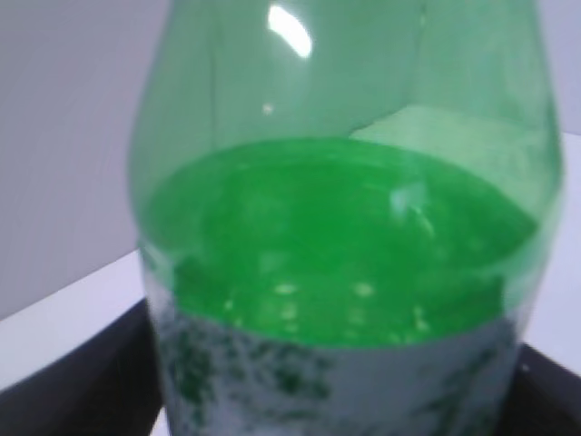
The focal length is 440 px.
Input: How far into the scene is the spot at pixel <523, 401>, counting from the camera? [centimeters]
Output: 7.4
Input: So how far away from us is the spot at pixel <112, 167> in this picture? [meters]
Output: 0.290
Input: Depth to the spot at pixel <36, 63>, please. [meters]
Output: 0.230
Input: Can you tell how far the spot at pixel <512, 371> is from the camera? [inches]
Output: 3.2
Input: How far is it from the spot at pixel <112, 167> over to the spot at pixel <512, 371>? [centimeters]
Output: 26.7
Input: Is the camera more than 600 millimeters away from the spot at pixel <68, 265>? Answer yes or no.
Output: No.
